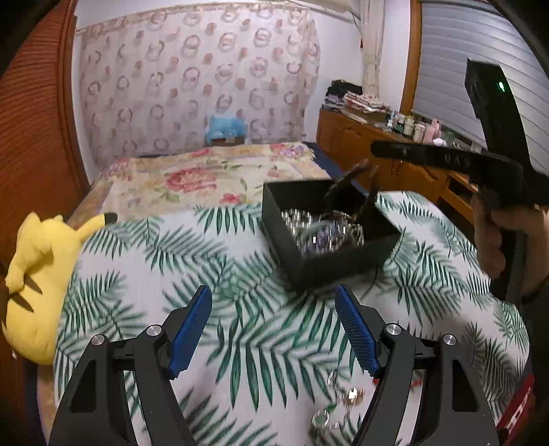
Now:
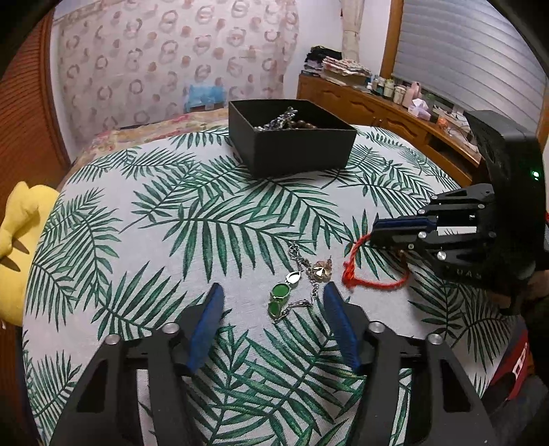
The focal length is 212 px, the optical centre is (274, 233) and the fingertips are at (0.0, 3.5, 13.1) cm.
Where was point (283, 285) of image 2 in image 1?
[322, 416]
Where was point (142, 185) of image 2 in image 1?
[172, 284]
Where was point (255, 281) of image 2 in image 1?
[297, 410]
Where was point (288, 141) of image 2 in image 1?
[335, 260]
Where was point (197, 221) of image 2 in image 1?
[240, 347]
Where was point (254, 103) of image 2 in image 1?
[288, 183]
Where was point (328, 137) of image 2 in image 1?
[374, 248]
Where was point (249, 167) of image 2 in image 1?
[288, 274]
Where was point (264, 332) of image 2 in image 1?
out of view
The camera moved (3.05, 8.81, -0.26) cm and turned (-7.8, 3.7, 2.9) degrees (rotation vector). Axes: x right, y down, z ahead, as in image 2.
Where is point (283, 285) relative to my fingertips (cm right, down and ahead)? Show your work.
In image 1: (322, 416)
Lens distortion: too large to triangulate
Depth by eye ≈ 14.0 cm
Right of the camera = (x - centre x) · depth / focal length = (283 - 274) · 14.0 / 212 = 0.6 cm
Down from the camera = (y - centre y) · depth / focal length = (285 - 233) · 14.0 / 212 = 3.4 cm
Offset = (right, down, depth) - fingertips = (0.6, 3.4, 14.0) - (0.0, 3.5, 13.1) = (0.6, -0.1, 0.9) cm
Would the fingertips close on that exact spot? maybe
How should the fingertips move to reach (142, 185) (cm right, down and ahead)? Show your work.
In image 1: (172, 284)
Lens distortion: too large to triangulate
Depth by eye ≈ 20.4 cm
Right of the camera ≈ -15.1 cm
Down from the camera ≈ -5.5 cm
Offset = (right, down, depth) - fingertips = (-15.1, -5.5, 20.4) - (0.0, 3.5, 13.1) = (-15.1, -9.0, 7.3) cm
Would the fingertips close on that exact spot? no
